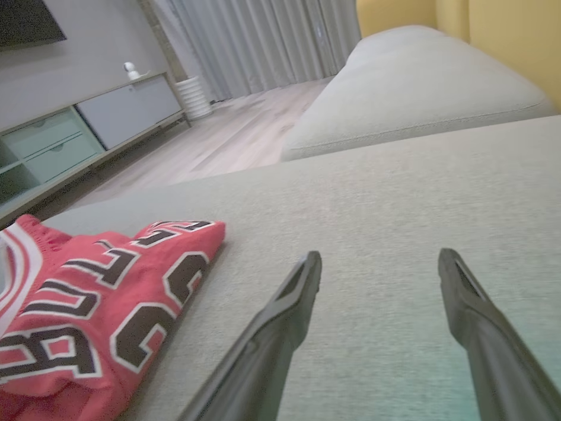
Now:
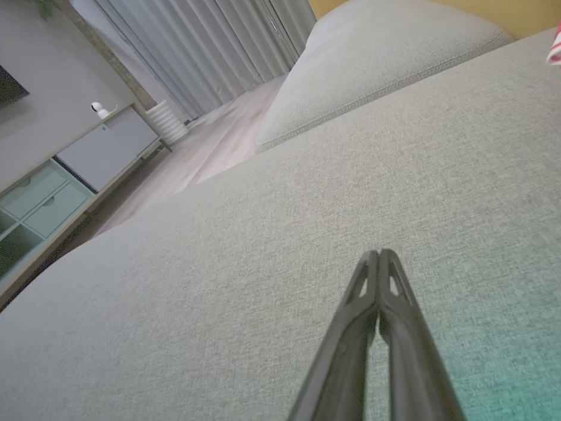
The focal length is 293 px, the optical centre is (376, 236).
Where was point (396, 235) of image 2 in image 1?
[435, 297]
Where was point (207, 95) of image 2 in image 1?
[239, 82]
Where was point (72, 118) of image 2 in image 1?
[101, 72]
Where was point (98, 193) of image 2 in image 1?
[107, 151]
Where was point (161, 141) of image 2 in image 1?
[182, 114]
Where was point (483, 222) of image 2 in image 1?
[529, 308]
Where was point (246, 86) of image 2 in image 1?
[279, 82]
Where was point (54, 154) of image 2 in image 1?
[75, 103]
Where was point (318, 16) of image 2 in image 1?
[364, 35]
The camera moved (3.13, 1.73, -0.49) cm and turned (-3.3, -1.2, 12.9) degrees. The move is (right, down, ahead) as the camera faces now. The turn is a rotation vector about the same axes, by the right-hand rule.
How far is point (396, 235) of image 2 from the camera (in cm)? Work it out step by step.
In image 1: (435, 297)
Lens distortion: small
With the camera's turn undone = (435, 297) rotated by (3.3, 1.2, -12.9) degrees = (451, 265)
Disparity in x = 451 - 396 = 55 px
Pixels from centre = 451 - 376 = 75 px
Depth = (focal length × move right - pixels from centre × move ahead) / disparity = (293 × 3.13 - 75 × (-0.49)) / 55 = (917.09 - (-36.75)) / 55 = 953.84 / 55 = 17.3 cm
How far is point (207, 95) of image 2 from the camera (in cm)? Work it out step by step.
In image 1: (239, 82)
Lens distortion: small
With the camera's turn undone = (239, 82) rotated by (3.3, 1.2, -12.9) degrees = (209, 97)
Disparity in x = 209 - 207 = 2 px, too small to triangulate
Depth ≈ 337.5 cm
